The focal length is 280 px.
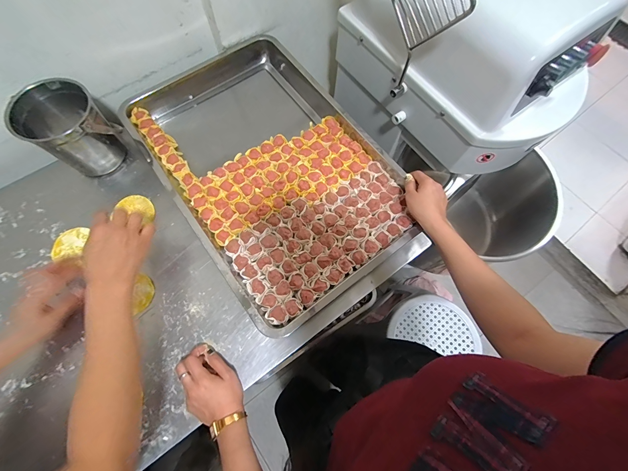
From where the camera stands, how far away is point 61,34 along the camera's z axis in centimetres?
49.4

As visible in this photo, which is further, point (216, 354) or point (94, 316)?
point (216, 354)

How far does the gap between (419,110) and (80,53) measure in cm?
68.1

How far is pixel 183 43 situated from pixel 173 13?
55mm

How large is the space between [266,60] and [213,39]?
0.399 ft

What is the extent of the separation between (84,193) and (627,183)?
220.4cm

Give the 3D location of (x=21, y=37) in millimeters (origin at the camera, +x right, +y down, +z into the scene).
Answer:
(-479, -325, 463)

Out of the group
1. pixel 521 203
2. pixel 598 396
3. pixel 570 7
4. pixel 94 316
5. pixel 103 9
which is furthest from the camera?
pixel 521 203

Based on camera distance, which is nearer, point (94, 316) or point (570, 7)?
point (94, 316)

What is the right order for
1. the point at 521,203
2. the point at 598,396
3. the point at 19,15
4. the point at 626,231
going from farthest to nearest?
the point at 626,231, the point at 521,203, the point at 19,15, the point at 598,396

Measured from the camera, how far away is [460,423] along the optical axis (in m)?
0.187

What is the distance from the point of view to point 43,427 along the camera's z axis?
0.449 meters

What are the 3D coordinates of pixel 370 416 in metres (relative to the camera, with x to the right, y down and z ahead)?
(0.057, 0.182, 0.285)

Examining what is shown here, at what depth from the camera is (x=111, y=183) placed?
59.3 centimetres

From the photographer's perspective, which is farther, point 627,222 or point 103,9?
point 627,222

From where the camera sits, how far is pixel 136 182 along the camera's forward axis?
59.2cm

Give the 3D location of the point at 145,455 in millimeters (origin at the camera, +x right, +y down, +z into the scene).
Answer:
(-255, 334, 428)

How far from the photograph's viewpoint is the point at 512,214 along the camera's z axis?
3.048ft

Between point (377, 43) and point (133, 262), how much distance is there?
654 millimetres

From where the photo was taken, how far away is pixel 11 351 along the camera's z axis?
1.358 feet

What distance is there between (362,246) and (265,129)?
348 mm

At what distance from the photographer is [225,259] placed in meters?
0.501

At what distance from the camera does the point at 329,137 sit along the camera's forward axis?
0.599 m
